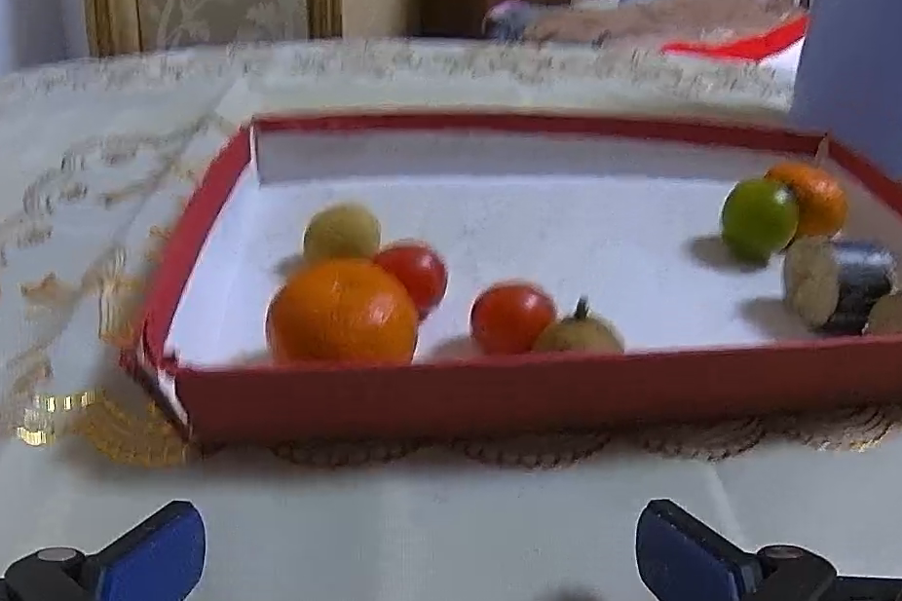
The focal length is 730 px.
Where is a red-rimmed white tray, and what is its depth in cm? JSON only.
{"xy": [604, 207], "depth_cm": 33.2}
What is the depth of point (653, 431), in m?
0.208
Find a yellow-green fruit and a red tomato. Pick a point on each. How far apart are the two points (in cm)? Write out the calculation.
Yellow-green fruit: pixel (344, 230), depth ≈ 26.5 cm
Red tomato: pixel (512, 314), depth ≈ 22.1 cm
Gap across the image ≈ 6.4 cm
Depth gap = 26.5 − 22.1 = 4.4 cm
Total distance = √(gap across the image² + depth gap²) = √(6.4² + 4.4²) = 7.8 cm
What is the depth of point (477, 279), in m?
0.278
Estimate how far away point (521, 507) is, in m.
0.185
